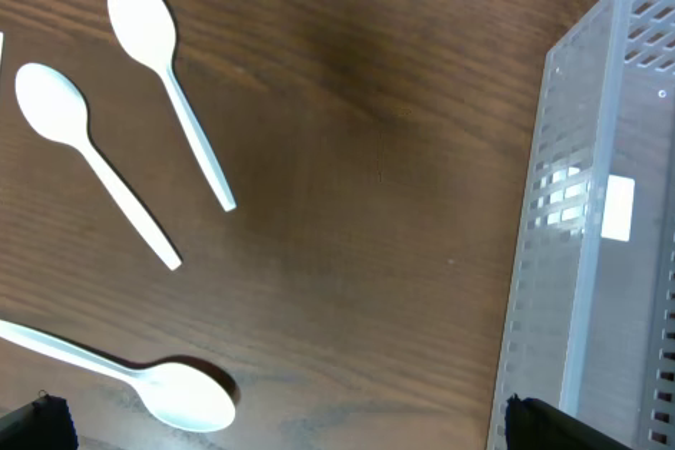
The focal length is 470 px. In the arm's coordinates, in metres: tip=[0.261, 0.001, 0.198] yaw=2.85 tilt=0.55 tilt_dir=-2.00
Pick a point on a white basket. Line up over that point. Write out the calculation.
White basket: pixel (619, 346)
Where the gripper would land: (255, 340)
Error right in the image ≈ 0.249 m
Error up in the image ≈ -0.004 m
Image right, in the arm's axes = (cos(yaw), sin(yaw)) = (cos(2.85), sin(2.85)) = (-0.958, 0.287)
Image up, in the arm's axes = (-sin(yaw), cos(yaw)) = (-0.287, -0.958)
Move = error right × image right + error up × image up = 0.249 × (-0.958, 0.287) + (-0.004) × (-0.287, -0.958) = (-0.237, 0.075) m
Target = tip + move = (0.261, 0.001) + (-0.237, 0.075) = (0.024, 0.076) m
Length of the move = √((-0.237)² + 0.075²) = 0.249 m
Already lined up (within 0.02 m)? 0.249 ≥ 0.02, so no
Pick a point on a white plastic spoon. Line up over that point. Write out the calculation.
White plastic spoon: pixel (53, 106)
Where the gripper would land: (255, 340)
Error right in the image ≈ -0.132 m
Error up in the image ≈ 0.149 m
Image right, in the arm's axes = (cos(yaw), sin(yaw)) = (cos(2.85), sin(2.85)) = (-0.958, 0.287)
Image up, in the arm's axes = (-sin(yaw), cos(yaw)) = (-0.287, -0.958)
Move = error right × image right + error up × image up = -0.132 × (-0.958, 0.287) + 0.149 × (-0.287, -0.958) = (0.084, -0.181) m
Target = tip + move = (0.261, 0.001) + (0.084, -0.181) = (0.345, -0.180) m
Length of the move = √(0.084² + (-0.181)²) = 0.200 m
Already lined up (within 0.02 m)? 0.200 ≥ 0.02, so no
